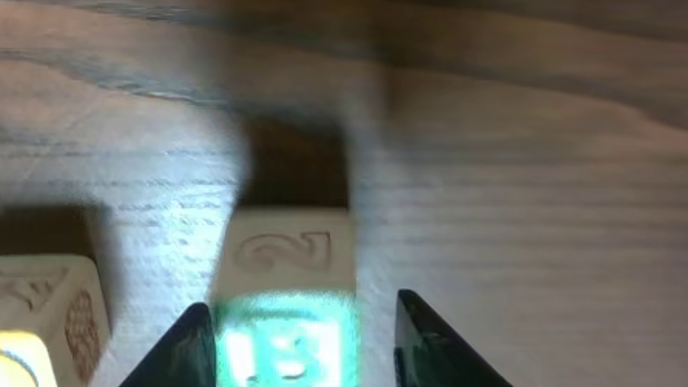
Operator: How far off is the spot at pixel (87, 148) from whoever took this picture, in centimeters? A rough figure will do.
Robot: I'd estimate 11 centimeters.
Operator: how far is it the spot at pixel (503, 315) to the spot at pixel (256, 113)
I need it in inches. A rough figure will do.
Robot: Around 3 inches, point to point.
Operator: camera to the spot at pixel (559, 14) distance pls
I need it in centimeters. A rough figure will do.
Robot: Looks like 11 centimeters.
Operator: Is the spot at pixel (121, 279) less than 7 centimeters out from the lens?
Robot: nope
